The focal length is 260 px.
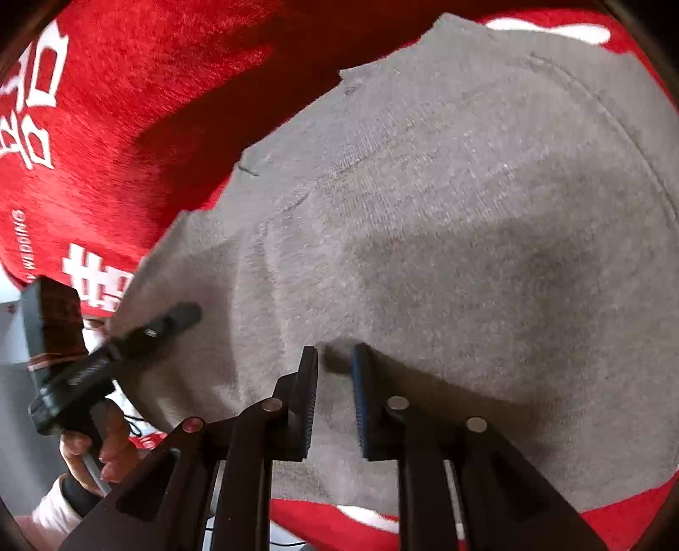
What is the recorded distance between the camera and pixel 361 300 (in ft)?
0.421

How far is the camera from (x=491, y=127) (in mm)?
97

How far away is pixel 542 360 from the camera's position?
0.078m

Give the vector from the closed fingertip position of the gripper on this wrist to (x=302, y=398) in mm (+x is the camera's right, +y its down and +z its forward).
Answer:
(-13, 3, -42)

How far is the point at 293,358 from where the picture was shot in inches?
6.01

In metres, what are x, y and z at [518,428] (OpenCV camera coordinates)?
(0.078, 0.060, 0.079)

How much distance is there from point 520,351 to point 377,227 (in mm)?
88

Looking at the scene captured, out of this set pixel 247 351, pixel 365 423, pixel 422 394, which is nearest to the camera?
pixel 365 423

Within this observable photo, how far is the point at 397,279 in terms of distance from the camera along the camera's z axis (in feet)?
0.387

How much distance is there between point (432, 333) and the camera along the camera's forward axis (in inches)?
4.20

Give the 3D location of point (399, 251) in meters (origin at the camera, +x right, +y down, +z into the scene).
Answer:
(0.030, -0.017, 0.119)

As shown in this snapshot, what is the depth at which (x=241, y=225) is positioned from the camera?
0.668 ft

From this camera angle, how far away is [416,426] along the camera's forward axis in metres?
0.069

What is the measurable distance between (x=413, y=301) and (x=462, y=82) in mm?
136

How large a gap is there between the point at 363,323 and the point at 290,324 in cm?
5.3

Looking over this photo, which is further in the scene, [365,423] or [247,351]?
[247,351]

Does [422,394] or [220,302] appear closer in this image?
[422,394]

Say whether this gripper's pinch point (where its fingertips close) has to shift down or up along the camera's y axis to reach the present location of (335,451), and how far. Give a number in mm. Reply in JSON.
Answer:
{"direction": "down", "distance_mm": 54}

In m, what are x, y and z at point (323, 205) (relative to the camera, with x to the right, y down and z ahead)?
(-0.007, -0.051, 0.154)

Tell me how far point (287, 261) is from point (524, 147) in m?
0.154

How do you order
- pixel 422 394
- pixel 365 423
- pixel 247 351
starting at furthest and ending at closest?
pixel 247 351
pixel 422 394
pixel 365 423

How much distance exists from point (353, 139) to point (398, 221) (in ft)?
0.229

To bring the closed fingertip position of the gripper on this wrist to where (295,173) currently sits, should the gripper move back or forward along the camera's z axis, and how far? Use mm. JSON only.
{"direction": "forward", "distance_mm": 46}

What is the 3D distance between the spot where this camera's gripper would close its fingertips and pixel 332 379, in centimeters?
1.3

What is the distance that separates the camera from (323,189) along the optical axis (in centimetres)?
15.6

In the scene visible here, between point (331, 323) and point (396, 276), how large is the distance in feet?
0.145

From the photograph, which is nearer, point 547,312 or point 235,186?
point 547,312
